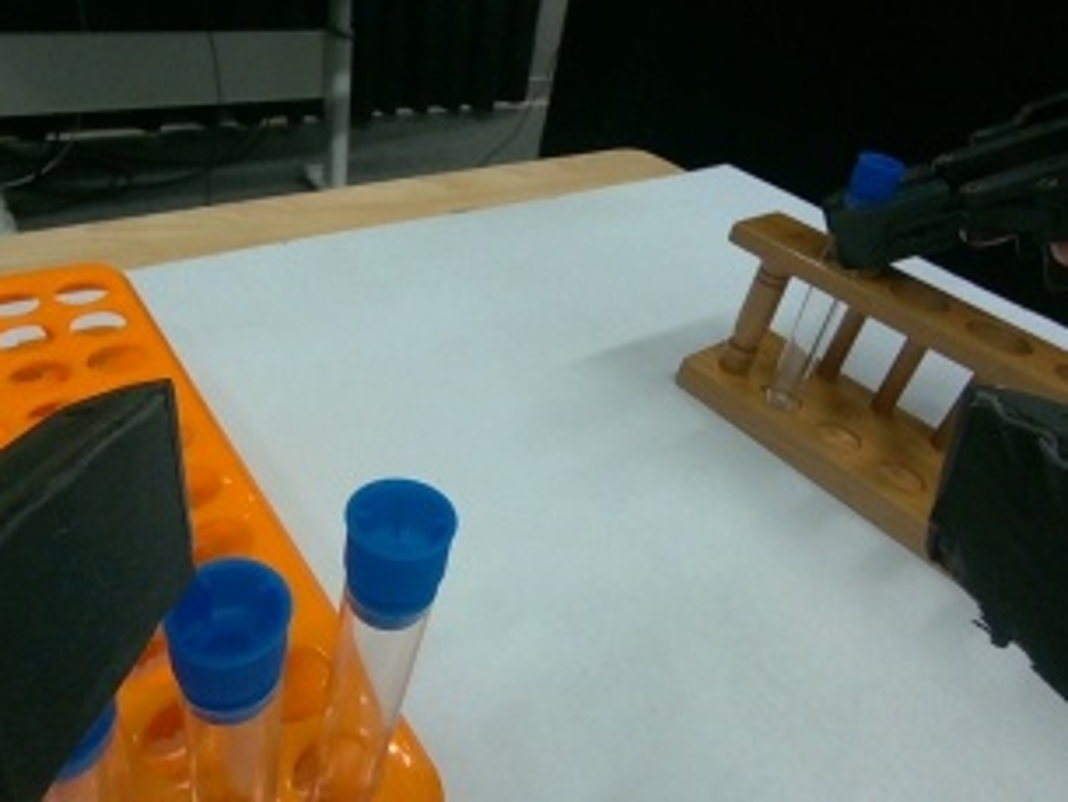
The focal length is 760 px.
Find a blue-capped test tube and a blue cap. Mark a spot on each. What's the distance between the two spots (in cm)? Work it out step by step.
Blue-capped test tube: pixel (225, 625), depth ≈ 9.8 cm
Blue cap: pixel (400, 513), depth ≈ 11.3 cm
Offset across the image ≈ 2.4 cm
Depth offset = 11.3 - 9.8 = 1.5 cm
Straight-line distance = sqrt(offset across the image^2 + depth offset^2) = sqrt(2.4^2 + 1.5^2) = 2.8 cm
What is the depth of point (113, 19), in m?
1.775
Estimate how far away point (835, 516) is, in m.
0.309
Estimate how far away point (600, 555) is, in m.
0.274
